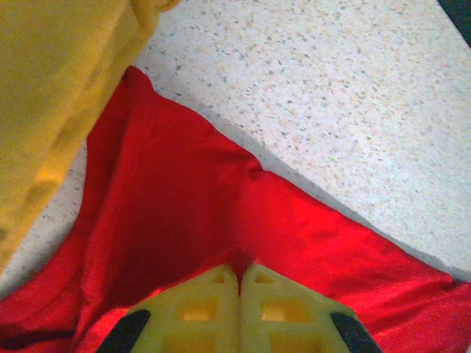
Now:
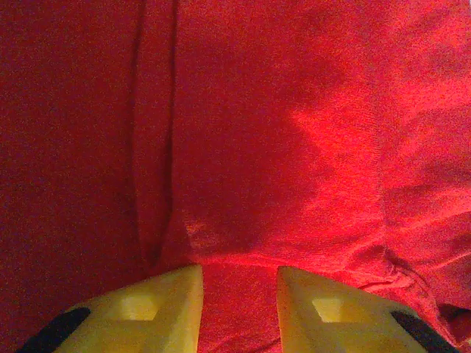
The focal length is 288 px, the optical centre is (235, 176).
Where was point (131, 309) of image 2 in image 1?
on the gripper
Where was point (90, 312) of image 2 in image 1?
on the gripper
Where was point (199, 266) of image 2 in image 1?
on the gripper
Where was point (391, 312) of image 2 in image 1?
on the gripper
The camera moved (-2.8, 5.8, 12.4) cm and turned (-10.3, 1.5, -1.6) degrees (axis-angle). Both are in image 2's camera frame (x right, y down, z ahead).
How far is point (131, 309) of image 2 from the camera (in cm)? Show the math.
Same point in image 1: it moves with the camera, so can't triangulate
Estimated depth ~ 7.1 cm
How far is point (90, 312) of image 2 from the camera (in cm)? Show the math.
Same point in image 1: it moves with the camera, so can't triangulate
Estimated depth ~ 6.3 cm
